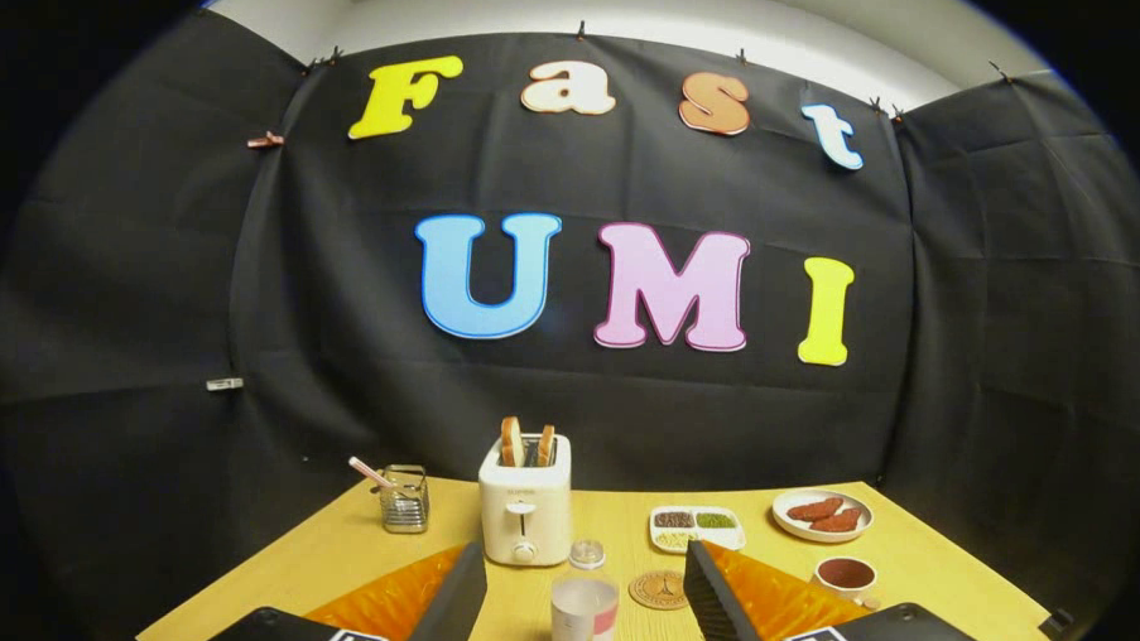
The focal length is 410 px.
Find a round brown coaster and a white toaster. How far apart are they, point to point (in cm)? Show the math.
Round brown coaster: pixel (659, 587), depth ≈ 46.8 cm
White toaster: pixel (524, 492), depth ≈ 48.8 cm
Gap across the image ≈ 22.6 cm
Depth gap = 48.8 - 46.8 = 2.0 cm
Distance = sqrt(gap across the image^2 + depth gap^2) = sqrt(22.6^2 + 2.0^2) = 22.7 cm
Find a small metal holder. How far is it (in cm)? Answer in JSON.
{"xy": [407, 502], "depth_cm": 56.3}
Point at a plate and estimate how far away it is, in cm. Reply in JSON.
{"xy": [804, 496], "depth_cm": 73.4}
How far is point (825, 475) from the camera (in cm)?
101.2
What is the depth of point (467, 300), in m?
0.829
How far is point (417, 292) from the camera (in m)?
0.812
